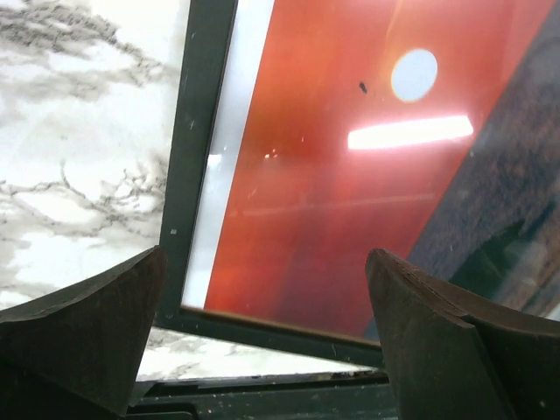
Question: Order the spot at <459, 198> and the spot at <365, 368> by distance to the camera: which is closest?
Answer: the spot at <459, 198>

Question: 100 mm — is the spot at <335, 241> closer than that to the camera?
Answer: no

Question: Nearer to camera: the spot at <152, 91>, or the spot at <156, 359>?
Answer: the spot at <152, 91>

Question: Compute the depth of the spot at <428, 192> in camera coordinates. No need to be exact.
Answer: 226 mm

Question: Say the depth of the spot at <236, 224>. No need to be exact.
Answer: 237 mm

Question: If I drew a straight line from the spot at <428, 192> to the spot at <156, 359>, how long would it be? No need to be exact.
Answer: 274 mm

